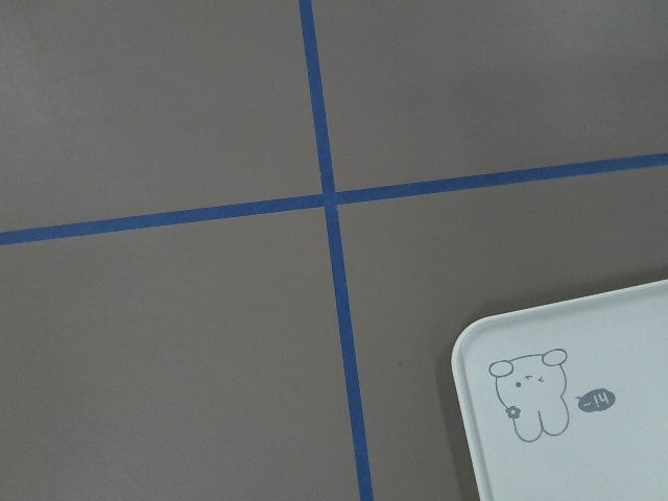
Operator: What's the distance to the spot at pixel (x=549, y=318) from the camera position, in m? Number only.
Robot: 0.368
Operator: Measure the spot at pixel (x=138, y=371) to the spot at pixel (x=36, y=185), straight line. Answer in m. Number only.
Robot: 0.163
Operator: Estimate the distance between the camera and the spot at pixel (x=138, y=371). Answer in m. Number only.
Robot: 0.365
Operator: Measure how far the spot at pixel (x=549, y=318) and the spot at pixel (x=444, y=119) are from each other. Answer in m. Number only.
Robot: 0.173
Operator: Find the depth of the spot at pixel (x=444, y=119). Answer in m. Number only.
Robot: 0.379
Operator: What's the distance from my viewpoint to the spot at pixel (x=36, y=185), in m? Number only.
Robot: 0.372
